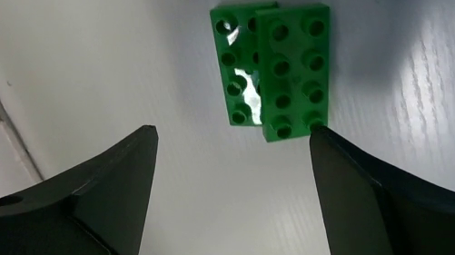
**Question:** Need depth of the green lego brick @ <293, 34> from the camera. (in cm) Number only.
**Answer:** 15.4

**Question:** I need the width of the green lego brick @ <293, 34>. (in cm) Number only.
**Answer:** 3.1

